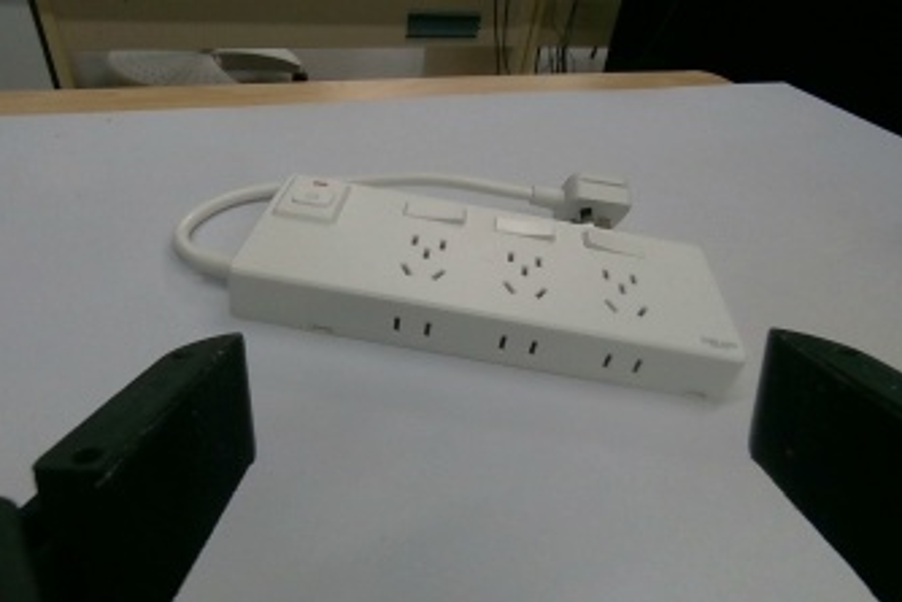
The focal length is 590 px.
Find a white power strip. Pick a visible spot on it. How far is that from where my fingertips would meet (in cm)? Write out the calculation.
Where the fingertips would meet: pixel (491, 357), depth ≈ 11.2 cm
White power strip: pixel (401, 268), depth ≈ 24.5 cm
Ahead = object depth − fingertip depth = 24.5 − 11.2 = 13.3 cm
Right of the fingertips ≈ -2.5 cm
Down from the fingertips ≈ -2.9 cm
Straight-line distance = √(ahead² + right² + down²) = √(13.3² + (-2.5)² + (-2.9)²) = 13.8 cm
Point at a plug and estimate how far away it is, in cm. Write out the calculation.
Pixel: (590, 201)
Edge pixels: (532, 189), (628, 206)
Apparent size = √((628 − 532)² + (206 − 189)²) = 97 px
Physical size ≈ 5.2 cm
Distance = focal length × physical size ÷ apparent size = 590 × 5.2 ÷ 97 = 31.6 cm
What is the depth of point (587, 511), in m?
0.196
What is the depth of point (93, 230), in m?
0.274
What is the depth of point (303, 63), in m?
2.122
